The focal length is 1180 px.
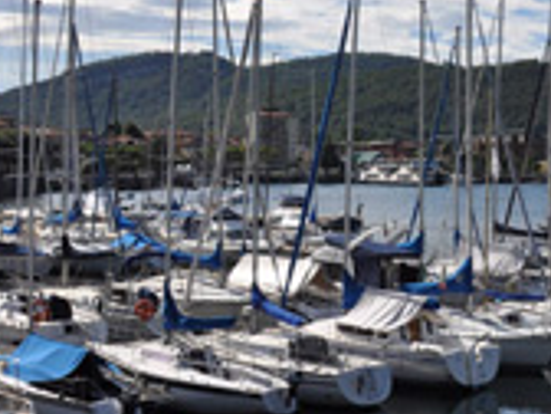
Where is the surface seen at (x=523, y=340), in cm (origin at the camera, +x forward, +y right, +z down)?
(3263, 692, 371)

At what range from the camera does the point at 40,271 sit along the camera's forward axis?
48.6 meters

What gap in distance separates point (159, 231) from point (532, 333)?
120ft

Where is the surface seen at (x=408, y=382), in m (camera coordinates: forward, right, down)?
(30.22, 3.42, 4.49)

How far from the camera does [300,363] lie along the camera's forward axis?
28175 mm

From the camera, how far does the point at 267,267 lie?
132ft

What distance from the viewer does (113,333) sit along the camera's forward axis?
32917 mm

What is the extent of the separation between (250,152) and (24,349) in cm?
1326

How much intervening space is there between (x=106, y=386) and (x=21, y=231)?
102 ft

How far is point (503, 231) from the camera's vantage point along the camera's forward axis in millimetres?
55947

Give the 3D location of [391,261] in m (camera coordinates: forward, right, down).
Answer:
(41.65, 4.14, 1.91)

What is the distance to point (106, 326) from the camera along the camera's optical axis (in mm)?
31720

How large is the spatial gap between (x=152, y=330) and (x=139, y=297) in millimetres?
4417

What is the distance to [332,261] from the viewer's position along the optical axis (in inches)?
1785

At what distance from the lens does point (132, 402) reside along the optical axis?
25501 mm

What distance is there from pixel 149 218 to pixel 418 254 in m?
30.3

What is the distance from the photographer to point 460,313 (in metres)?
34.5
